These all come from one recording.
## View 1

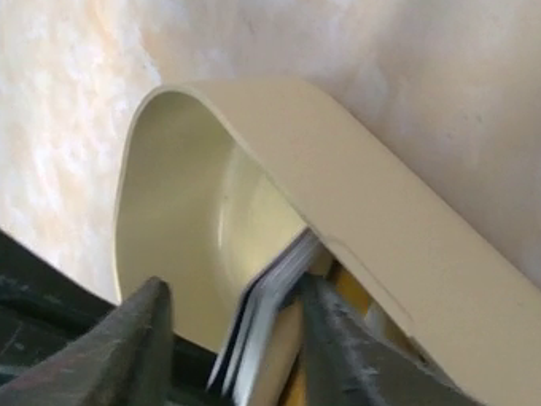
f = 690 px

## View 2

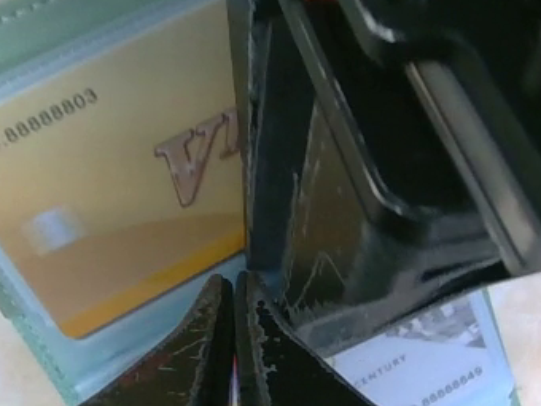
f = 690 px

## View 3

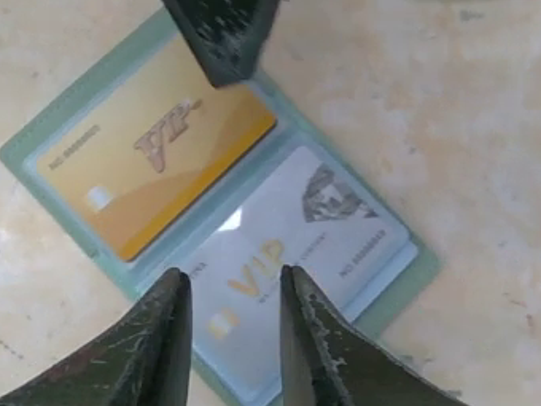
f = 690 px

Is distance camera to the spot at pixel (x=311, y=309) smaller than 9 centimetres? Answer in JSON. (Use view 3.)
{"estimate": false}

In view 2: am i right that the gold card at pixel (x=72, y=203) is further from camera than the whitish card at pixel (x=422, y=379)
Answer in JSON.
{"estimate": false}

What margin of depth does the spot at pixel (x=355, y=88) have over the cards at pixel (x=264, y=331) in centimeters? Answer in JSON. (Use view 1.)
{"estimate_cm": 3.4}

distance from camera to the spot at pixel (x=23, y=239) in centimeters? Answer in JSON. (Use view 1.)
{"estimate_cm": 46.2}

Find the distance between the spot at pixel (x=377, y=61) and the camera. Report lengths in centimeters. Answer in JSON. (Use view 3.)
{"estimate_cm": 30.1}

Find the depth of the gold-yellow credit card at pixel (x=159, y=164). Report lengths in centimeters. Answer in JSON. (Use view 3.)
{"estimate_cm": 27.5}

